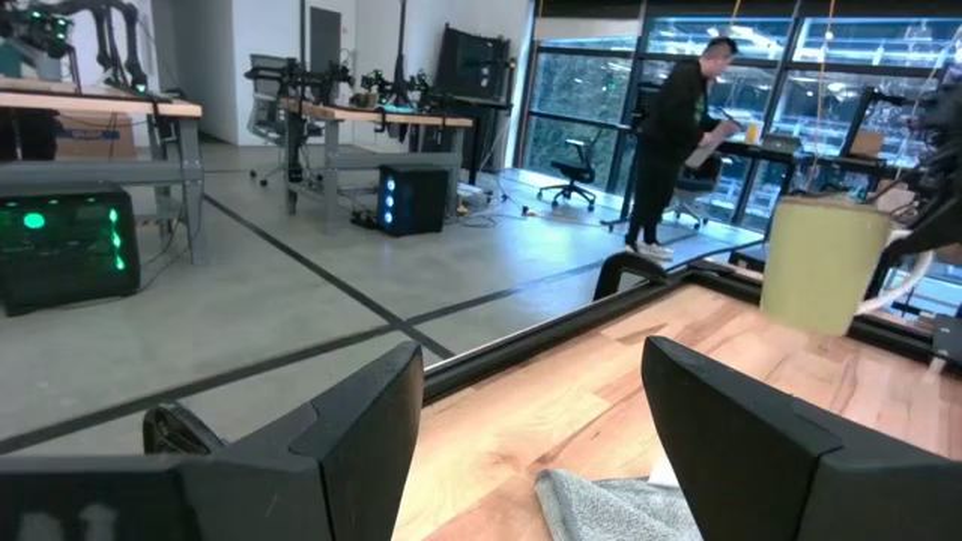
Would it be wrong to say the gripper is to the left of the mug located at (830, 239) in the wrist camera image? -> no
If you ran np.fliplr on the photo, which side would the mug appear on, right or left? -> left
